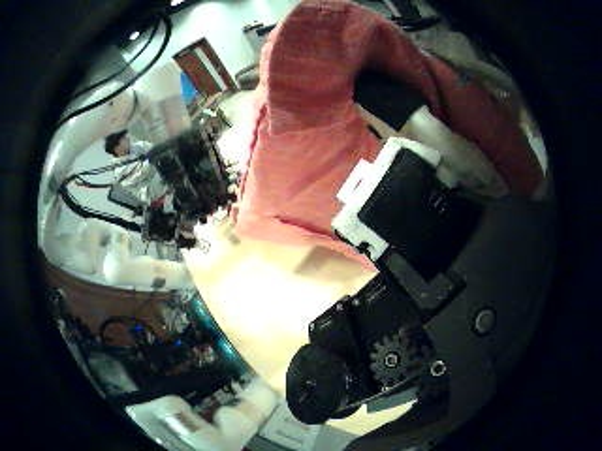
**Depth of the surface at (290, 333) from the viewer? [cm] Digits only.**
26.0

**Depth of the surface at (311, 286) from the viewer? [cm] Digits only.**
28.6

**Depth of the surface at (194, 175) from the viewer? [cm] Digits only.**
17.8

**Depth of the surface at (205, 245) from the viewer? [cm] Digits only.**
27.2

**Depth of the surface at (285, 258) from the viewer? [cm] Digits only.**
32.2

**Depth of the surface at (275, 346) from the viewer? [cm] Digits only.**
25.5

